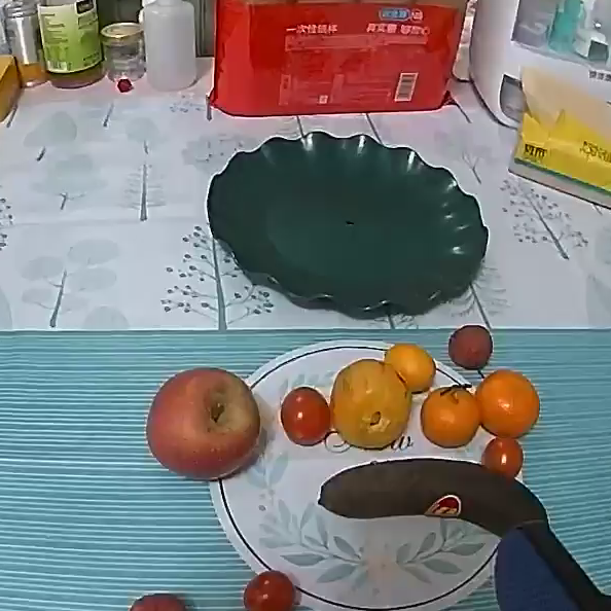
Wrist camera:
Tell me how far into the scene the apple seen at column 204, row 423 sits, measured from the camera. In centimetres, please. No need to be exact. Spell it out. Answer: Thirty-five centimetres
Set the gripper width for the apple seen at column 204, row 423: how wide is it? In centimetres, please. No need to be exact. Spell it out. Answer: Seven centimetres
Find the distance between the oranges seen at column 466, row 409 and the apple seen at column 204, row 423. In centimetres, please. No need to be exact. Spell it out. Answer: Seventeen centimetres
Could you check which is nearer to the camera, the empty green plate seen at column 454, row 207 or the oranges seen at column 466, row 409? Answer: The oranges
